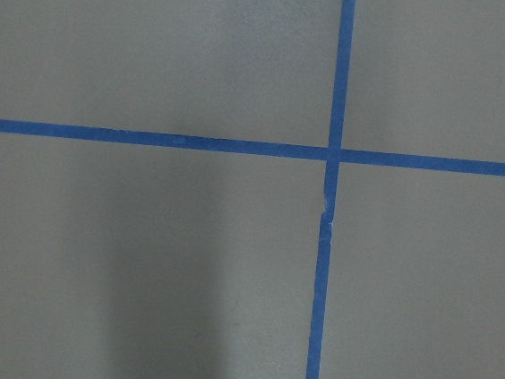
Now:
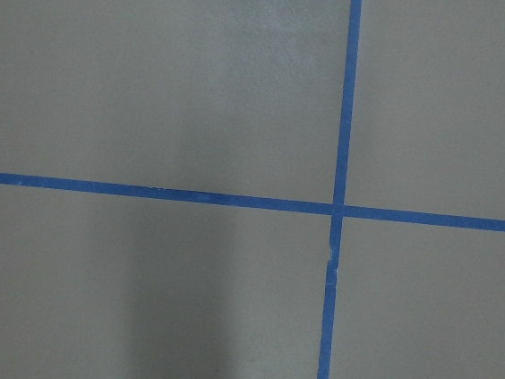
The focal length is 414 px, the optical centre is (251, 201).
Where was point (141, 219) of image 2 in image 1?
[108, 167]
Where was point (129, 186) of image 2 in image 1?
[92, 129]
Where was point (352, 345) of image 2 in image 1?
[348, 306]
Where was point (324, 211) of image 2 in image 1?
[318, 155]
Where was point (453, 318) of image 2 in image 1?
[462, 276]
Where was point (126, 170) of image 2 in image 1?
[89, 110]
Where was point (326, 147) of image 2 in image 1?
[320, 81]
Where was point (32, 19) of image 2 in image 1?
out of view
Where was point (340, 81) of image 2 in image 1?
[338, 3]
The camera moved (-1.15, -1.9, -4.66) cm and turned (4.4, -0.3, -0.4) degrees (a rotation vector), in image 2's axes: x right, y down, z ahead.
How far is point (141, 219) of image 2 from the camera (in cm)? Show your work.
In image 1: (108, 167)
Lens distortion: small
Without the rotation = (108, 167) rotated by (-4.4, 0.3, 0.4) degrees = (111, 198)
Parallax in x = 111 - 141 = -30 px
Pixels from centre = 111 - 251 = -140 px
Depth = (focal length × move right - pixels from centre × move ahead) / parallax = (414 × (-1.15) - (-140) × (-4.66)) / (-30) = (-476.1 - 652.4) / (-30) = -1128.5 / (-30) = 37.6 cm
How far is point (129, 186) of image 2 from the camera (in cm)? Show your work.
In image 1: (92, 129)
Lens distortion: small
Without the rotation = (92, 129) rotated by (-4.4, 0.3, 0.4) degrees = (97, 160)
Parallax in x = 97 - 129 = -32 px
Pixels from centre = 97 - 251 = -154 px
Depth = (focal length × move right - pixels from centre × move ahead) / parallax = (414 × (-1.15) - (-154) × (-4.66)) / (-32) = (-476.1 - 717.64) / (-32) = -1193.74 / (-32) = 37.3 cm
